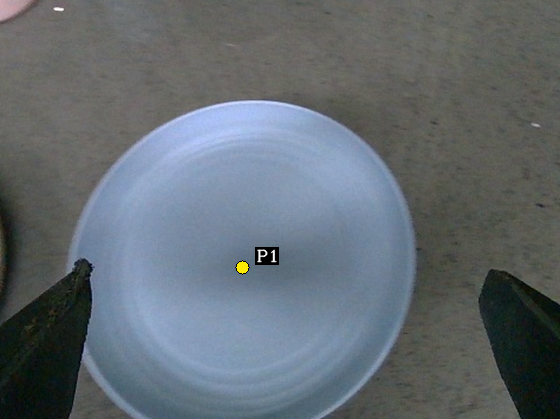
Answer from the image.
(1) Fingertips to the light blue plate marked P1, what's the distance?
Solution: About 21 centimeters
